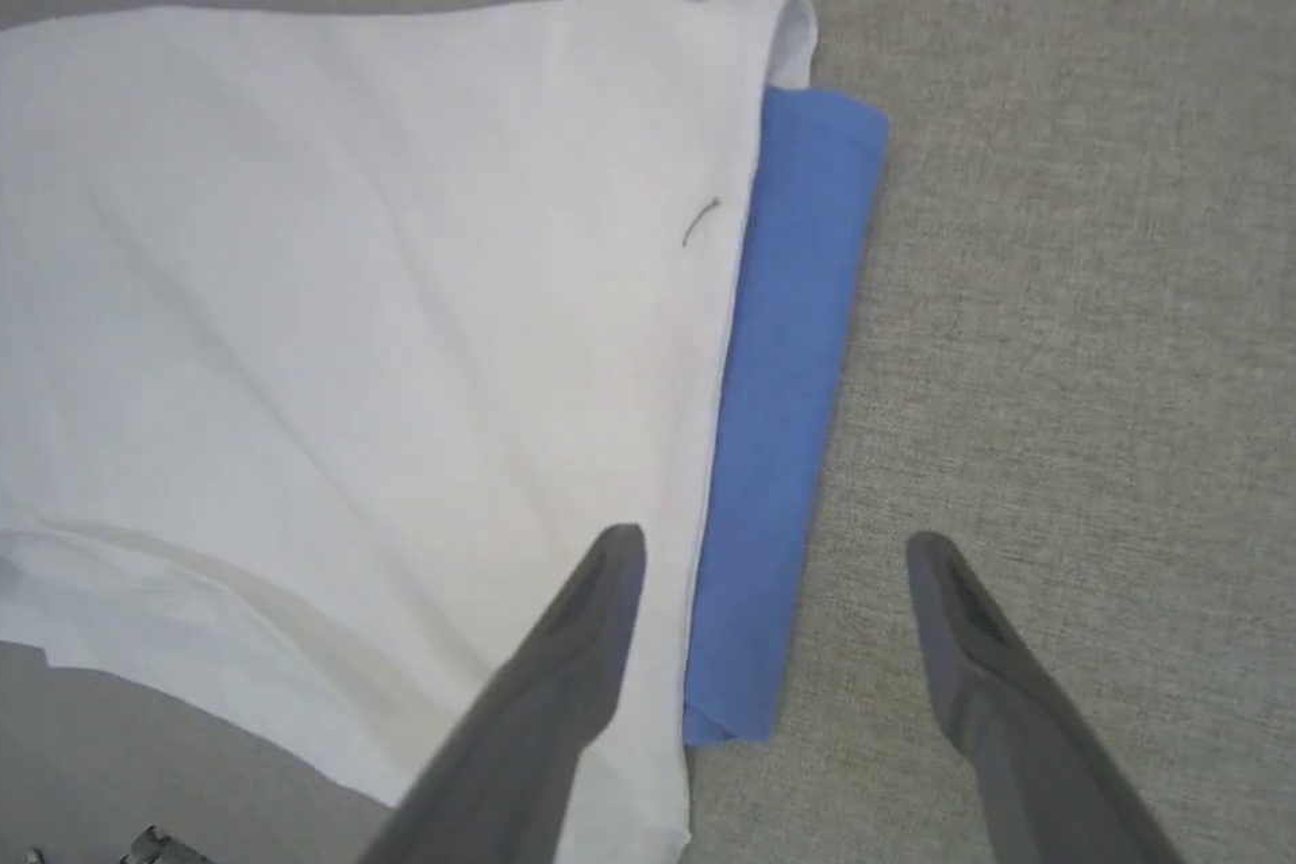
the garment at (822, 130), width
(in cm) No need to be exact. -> About 2 cm
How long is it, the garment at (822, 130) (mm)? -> About 146 mm
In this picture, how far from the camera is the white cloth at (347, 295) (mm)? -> About 182 mm
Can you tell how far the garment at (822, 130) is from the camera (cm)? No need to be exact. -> About 15 cm
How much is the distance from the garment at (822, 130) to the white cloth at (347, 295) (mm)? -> About 134 mm
